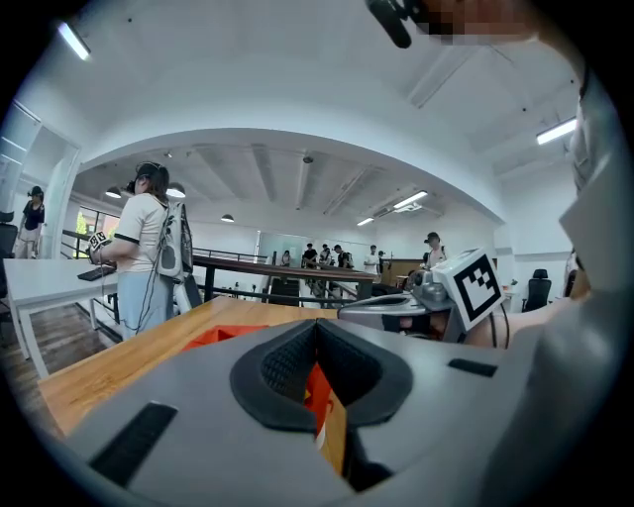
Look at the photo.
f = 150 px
Input: Determine whether the spot at pixel <341, 176> or the spot at pixel <285, 271> is closer to the camera.
a) the spot at pixel <285, 271>
b) the spot at pixel <341, 176>
Output: a
Input: By how much does the camera's distance to the spot at pixel <400, 125> exceed its distance to the spot at pixel <264, 312>?
a) 39 centimeters
b) 130 centimeters
c) 87 centimeters
d) 58 centimeters
Output: d
Input: Can you measure the spot at pixel <276, 119> to the spot at pixel <341, 176>?
a) 329 centimeters
b) 510 centimeters
Output: a
